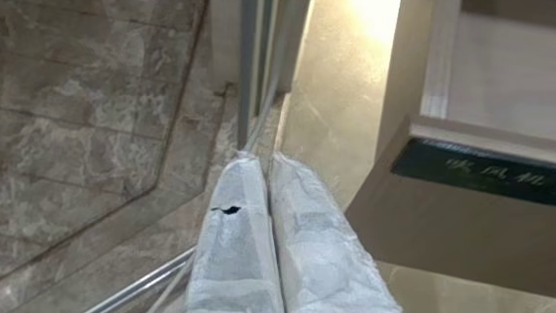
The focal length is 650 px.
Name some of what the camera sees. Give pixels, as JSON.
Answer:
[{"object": "small dark label", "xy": [495, 172]}]

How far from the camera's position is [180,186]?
767 millimetres

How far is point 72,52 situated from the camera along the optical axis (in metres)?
0.825

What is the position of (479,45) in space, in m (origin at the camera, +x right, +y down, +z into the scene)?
(0.165, -0.091, 0.558)

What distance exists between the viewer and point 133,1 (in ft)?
2.851

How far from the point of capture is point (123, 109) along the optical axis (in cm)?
80.0

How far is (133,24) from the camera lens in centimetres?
85.4

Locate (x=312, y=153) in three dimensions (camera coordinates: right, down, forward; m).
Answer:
(0.039, -0.002, 0.787)

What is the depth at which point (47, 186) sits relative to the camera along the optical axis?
0.744 metres

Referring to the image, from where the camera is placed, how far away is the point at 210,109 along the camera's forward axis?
2.677 ft

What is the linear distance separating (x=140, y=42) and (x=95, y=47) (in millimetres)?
60

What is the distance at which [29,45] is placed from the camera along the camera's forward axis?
823mm
